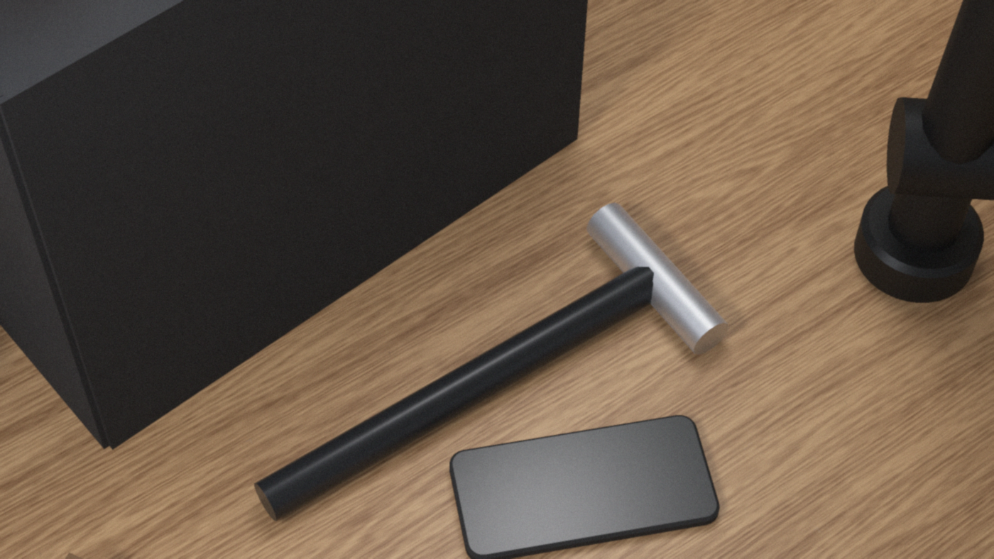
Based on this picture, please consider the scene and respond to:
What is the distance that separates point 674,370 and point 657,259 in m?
0.070

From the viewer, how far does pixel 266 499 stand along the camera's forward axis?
1034 millimetres

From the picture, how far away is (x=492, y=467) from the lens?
1.062m

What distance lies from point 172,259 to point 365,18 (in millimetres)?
168

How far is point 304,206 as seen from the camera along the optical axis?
1.044m

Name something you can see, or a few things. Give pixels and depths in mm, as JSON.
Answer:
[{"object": "hammer", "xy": [509, 362], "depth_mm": 1085}]

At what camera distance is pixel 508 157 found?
1167 millimetres

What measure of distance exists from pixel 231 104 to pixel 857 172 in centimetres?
45.8

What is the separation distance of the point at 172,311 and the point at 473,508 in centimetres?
20.4

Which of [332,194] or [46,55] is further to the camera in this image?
[332,194]

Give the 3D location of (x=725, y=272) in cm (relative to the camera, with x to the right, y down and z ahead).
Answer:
(14.4, -0.5, 115.4)

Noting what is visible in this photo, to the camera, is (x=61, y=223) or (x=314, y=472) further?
(x=314, y=472)

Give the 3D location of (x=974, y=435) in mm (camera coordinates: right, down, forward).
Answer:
(284, 93, 1088)

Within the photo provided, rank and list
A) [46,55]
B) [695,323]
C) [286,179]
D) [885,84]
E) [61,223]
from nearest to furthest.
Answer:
[46,55] < [61,223] < [286,179] < [695,323] < [885,84]

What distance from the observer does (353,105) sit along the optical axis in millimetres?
1010

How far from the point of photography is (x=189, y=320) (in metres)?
1.040

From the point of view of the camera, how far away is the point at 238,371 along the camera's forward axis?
3.635ft

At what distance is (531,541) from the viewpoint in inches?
40.76
